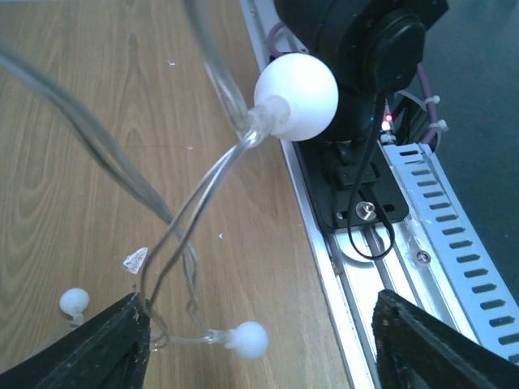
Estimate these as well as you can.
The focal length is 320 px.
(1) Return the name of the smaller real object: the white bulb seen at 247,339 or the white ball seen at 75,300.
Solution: The white ball
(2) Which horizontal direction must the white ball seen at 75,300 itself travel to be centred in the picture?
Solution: Right
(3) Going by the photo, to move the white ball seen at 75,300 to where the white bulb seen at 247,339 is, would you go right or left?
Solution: Right
